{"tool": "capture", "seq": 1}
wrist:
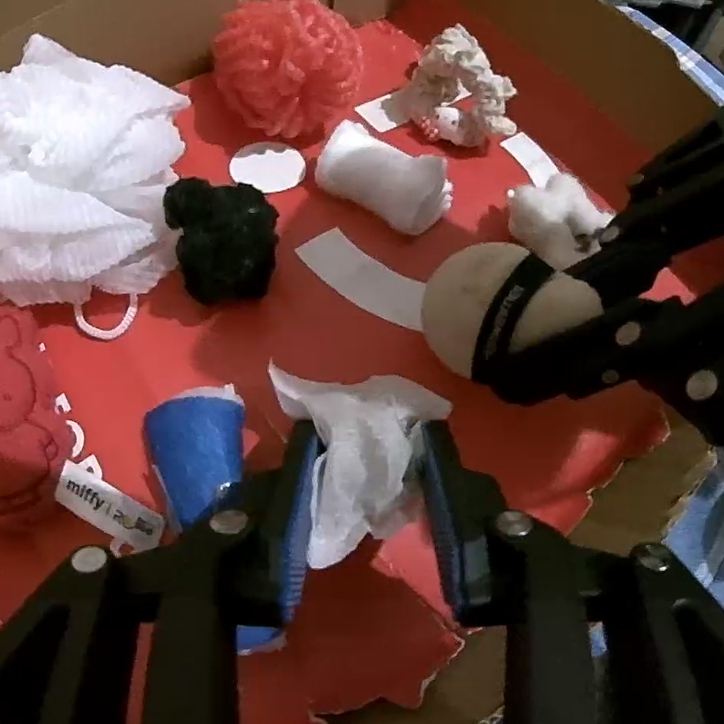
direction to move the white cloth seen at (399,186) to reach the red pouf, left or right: left
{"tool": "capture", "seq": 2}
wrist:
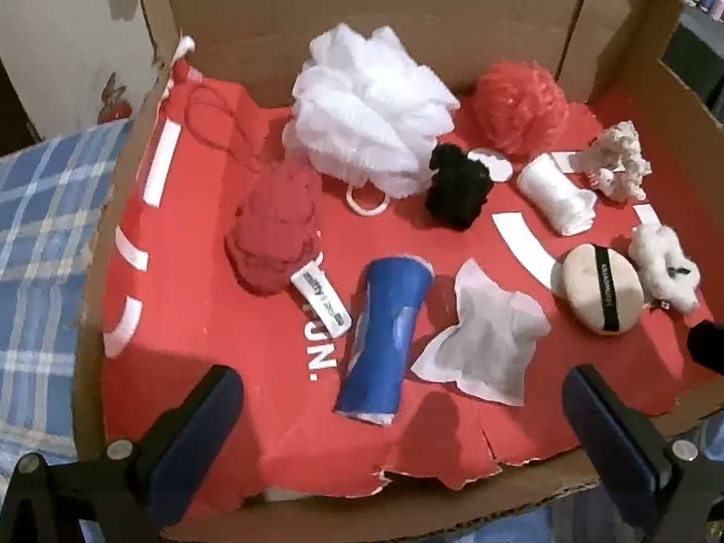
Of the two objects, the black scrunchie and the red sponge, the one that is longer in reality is the red sponge.
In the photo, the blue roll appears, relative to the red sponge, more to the left.
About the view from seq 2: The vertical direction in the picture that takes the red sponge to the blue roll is down.
